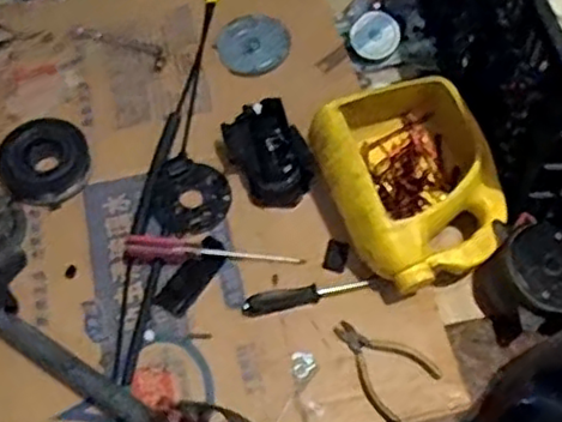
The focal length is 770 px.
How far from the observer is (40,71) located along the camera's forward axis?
1056 millimetres

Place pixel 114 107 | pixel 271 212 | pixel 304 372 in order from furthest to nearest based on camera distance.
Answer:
pixel 114 107 → pixel 271 212 → pixel 304 372

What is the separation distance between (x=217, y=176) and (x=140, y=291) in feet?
0.55

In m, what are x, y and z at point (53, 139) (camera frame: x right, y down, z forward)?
(-0.279, -0.087, 0.946)

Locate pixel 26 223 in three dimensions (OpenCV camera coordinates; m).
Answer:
(-0.303, 0.015, 0.922)

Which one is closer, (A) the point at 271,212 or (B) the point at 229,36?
(A) the point at 271,212

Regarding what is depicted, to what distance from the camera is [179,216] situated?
90.2 cm

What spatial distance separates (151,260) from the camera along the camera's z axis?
0.89 metres

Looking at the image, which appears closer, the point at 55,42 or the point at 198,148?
the point at 198,148

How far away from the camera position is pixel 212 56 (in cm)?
105.5

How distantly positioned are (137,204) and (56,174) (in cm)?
10.9

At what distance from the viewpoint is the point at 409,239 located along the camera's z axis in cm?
79.2

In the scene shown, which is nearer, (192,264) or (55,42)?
(192,264)

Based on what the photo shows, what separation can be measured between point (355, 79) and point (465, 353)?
0.40 metres

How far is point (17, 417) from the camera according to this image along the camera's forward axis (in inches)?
31.69

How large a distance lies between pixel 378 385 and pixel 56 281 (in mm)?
380

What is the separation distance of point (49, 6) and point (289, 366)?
25.08 inches

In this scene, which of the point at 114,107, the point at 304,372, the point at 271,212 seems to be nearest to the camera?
the point at 304,372

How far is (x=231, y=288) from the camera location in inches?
33.91

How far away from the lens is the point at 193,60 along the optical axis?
1045 millimetres

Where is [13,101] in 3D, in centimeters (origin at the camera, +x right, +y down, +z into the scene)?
(-35.6, -14.6, 102.9)

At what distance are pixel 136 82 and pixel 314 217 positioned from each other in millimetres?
326

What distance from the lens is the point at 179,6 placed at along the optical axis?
1.08 metres
